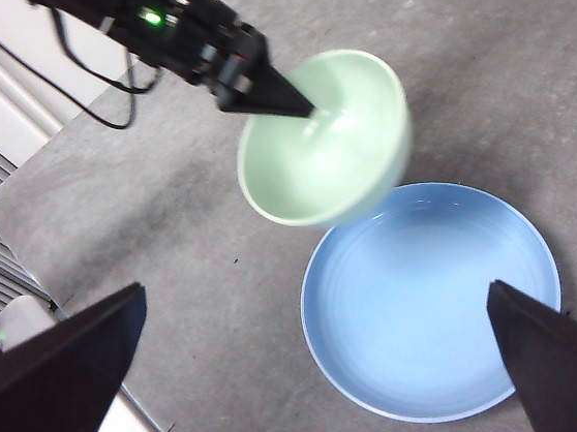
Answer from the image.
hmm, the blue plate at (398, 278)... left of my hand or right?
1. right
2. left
1
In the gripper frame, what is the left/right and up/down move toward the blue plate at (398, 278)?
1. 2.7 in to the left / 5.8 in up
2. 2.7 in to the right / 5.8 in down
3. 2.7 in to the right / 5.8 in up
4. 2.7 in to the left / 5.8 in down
2
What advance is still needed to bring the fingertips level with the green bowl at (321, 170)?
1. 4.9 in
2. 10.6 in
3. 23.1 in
2
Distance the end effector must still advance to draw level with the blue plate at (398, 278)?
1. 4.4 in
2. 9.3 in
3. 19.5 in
2
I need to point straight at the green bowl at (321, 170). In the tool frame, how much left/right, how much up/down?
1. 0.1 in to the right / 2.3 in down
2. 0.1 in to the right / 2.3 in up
1
